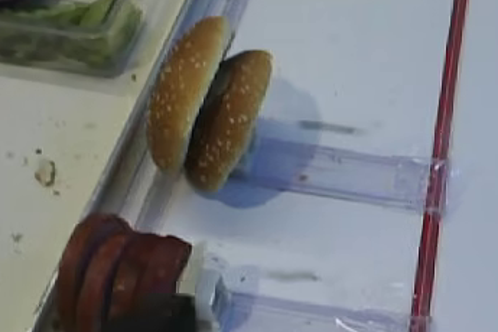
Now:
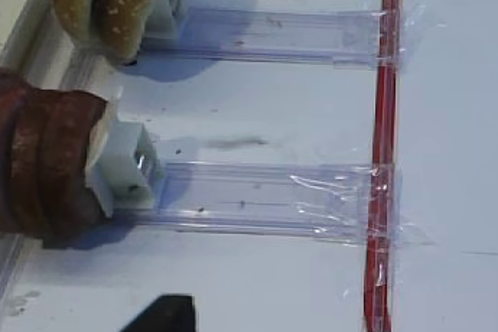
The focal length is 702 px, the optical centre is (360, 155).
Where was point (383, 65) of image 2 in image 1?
[428, 214]
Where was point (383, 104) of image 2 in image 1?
[425, 251]
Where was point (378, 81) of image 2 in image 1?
[423, 228]
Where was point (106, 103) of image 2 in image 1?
[191, 248]
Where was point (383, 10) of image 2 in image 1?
[433, 158]
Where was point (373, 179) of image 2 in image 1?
[411, 330]
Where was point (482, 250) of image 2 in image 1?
out of view
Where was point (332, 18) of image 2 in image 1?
[387, 158]
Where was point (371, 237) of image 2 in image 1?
out of view
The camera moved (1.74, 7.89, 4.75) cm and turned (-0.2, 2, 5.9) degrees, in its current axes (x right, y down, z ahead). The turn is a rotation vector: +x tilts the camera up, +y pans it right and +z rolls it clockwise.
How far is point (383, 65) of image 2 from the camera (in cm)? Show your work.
Match in image 1: (428, 214)
Lens distortion: small
Without the rotation = (428, 214) rotated by (0.2, -2, -5.9) degrees = (409, 205)
Shift in y = 205 - 65 = 140 px
Pixels from centre = 205 - 155 = 50 px
Depth = (focal length * move down - pixels from centre * move ahead) / shift = (702 * 7.89 - 50 * 4.75) / 140 = (5538.78 - 237.5) / 140 = 5301.28 / 140 = 37.9 cm
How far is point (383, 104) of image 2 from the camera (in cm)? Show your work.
Match in image 1: (425, 251)
Lens distortion: small
Without the rotation = (425, 251) rotated by (0.2, -2, -5.9) degrees = (410, 242)
Shift in y = 242 - 104 = 138 px
Pixels from centre = 242 - 155 = 87 px
Depth = (focal length * move down - pixels from centre * move ahead) / shift = (702 * 7.89 - 87 * 4.75) / 138 = (5538.78 - 413.25) / 138 = 5125.53 / 138 = 37.1 cm
